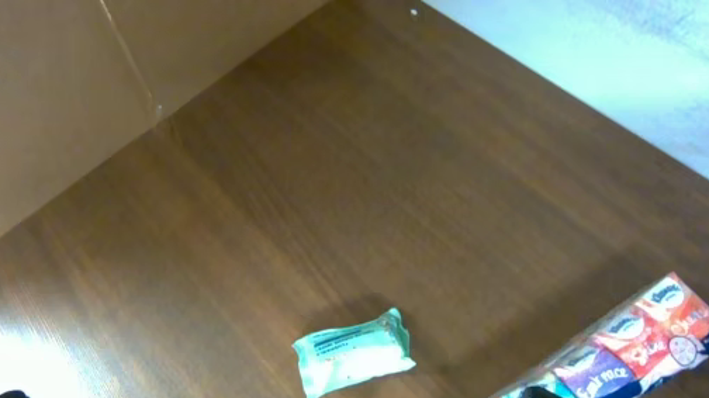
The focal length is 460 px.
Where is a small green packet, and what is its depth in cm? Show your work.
Location: (355, 353)
Endpoints: (300, 371), (408, 336)
Span in pixels = sqrt((408 - 300)^2 + (371 - 336)^2) = 114 px
Real span: about 11.5 cm
Distance from the camera = focal length * real span / span in pixels = 460 * 11.5 / 114 = 46.4 cm
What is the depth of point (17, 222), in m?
0.603
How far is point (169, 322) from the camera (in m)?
0.528
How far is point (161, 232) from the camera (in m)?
0.576
